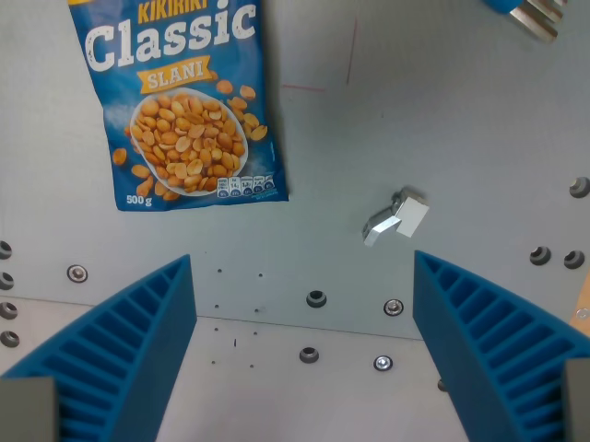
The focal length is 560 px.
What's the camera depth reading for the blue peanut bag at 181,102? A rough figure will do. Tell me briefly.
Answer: Maybe 35 centimetres.
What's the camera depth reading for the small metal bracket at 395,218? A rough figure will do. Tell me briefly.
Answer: Maybe 38 centimetres.
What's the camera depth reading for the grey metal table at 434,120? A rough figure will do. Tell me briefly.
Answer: Maybe 37 centimetres.
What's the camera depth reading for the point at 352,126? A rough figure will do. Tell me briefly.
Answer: Maybe 37 centimetres.
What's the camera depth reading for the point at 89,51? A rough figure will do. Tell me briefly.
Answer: Maybe 34 centimetres.
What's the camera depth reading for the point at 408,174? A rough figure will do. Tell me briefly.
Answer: Maybe 38 centimetres.
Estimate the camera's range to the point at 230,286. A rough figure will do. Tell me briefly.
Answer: Looks like 42 centimetres.
